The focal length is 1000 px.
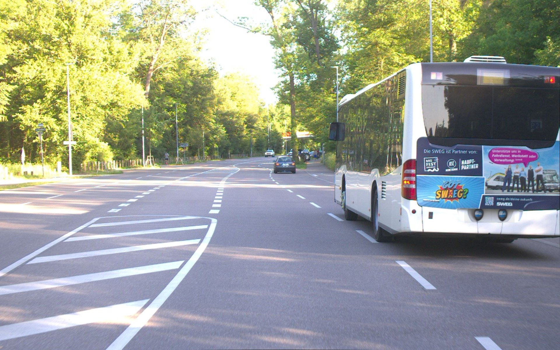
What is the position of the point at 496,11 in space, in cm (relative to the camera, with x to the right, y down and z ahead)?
(1348, -982, 6162)

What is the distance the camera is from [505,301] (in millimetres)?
10475

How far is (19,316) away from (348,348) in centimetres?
326

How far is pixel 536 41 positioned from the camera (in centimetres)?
5390

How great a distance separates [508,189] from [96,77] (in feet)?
225

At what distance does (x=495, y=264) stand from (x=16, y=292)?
6783 mm

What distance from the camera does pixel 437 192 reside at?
13.7m

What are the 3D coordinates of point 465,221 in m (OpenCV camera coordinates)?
(2.57, 0.68, 13.69)

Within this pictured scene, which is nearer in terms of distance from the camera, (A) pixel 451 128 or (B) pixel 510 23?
(A) pixel 451 128

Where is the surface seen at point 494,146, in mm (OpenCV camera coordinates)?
(2960, -333, 13649)

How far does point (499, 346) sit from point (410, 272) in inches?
191

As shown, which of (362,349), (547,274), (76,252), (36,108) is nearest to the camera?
(362,349)

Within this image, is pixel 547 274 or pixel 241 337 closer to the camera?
pixel 241 337

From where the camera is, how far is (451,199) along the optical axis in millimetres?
13720

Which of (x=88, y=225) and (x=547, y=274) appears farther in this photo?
(x=88, y=225)

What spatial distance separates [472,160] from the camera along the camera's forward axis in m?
13.7

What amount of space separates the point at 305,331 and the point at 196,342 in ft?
3.42

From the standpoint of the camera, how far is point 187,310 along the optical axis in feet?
31.8

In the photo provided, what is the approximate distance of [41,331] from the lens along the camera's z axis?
335 inches

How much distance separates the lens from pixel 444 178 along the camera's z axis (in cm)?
1366

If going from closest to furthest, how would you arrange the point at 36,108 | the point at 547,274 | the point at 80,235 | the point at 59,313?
1. the point at 59,313
2. the point at 547,274
3. the point at 80,235
4. the point at 36,108

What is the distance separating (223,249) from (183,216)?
7.97m

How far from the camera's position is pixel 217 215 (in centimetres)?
2412
